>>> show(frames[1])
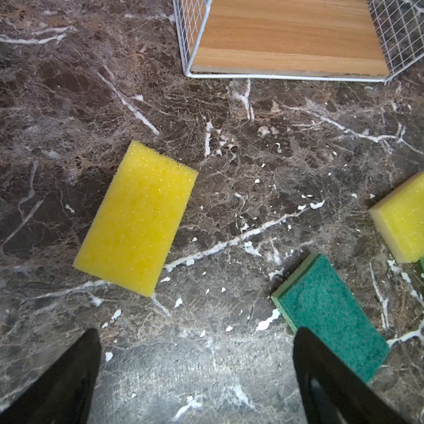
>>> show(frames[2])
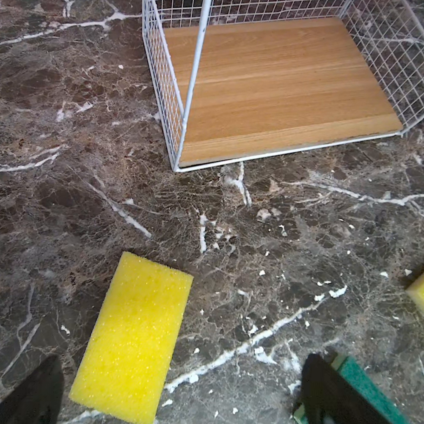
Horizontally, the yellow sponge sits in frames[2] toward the left.
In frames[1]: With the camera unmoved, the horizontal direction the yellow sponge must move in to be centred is right.
